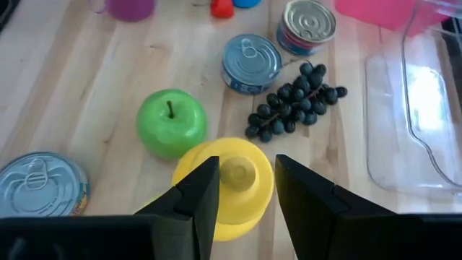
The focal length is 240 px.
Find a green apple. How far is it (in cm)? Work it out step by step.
Position in the image: (172, 123)
Edge pixels: (142, 141), (198, 103)
Size in pixels = √((198 − 142)² + (141 − 103)²) = 68 px
Physical size ≈ 7.4 cm
Depth = focal length × physical size / size in pixels = 240 × 7.4 / 68 = 26.1 cm
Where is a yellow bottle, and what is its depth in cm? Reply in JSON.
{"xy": [225, 188], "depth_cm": 11.3}
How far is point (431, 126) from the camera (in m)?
0.375
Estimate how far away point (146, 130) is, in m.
0.244
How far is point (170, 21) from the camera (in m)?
0.370
